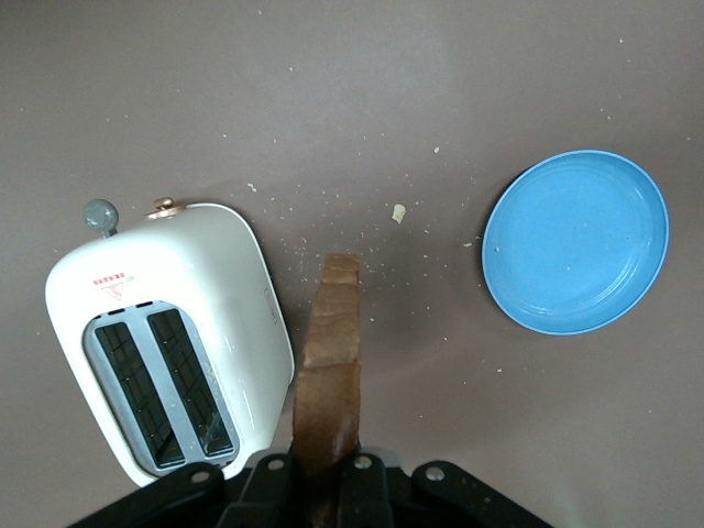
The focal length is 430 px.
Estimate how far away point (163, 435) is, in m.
0.376
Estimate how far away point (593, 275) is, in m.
0.474
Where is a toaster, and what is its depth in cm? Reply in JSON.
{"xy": [165, 312], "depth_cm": 34.3}
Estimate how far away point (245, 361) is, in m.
0.334
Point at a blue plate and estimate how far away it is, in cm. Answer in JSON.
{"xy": [575, 237], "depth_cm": 46.2}
